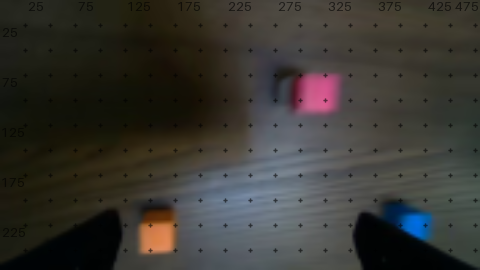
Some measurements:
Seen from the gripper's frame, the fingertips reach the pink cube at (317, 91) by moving 5.5 cm right, 2.3 cm up and 11.0 cm forward.
